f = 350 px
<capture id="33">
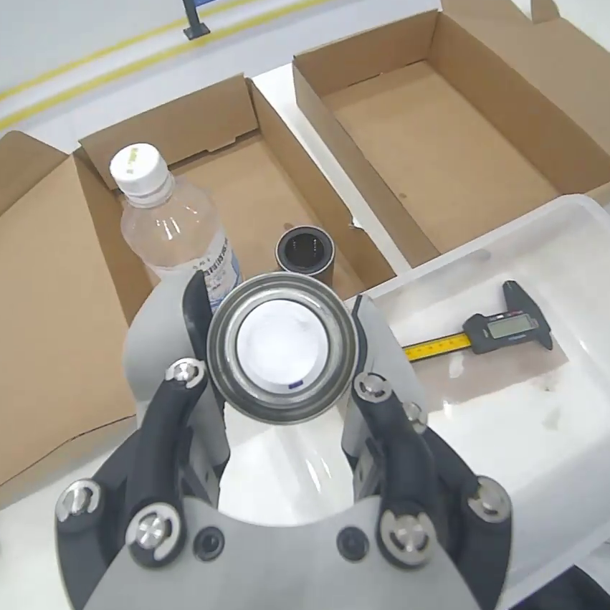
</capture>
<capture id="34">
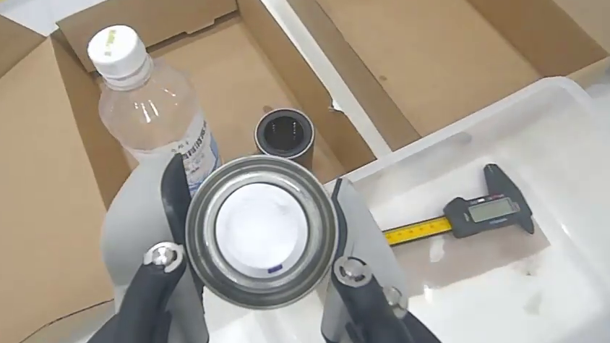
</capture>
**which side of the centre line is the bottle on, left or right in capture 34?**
Left.

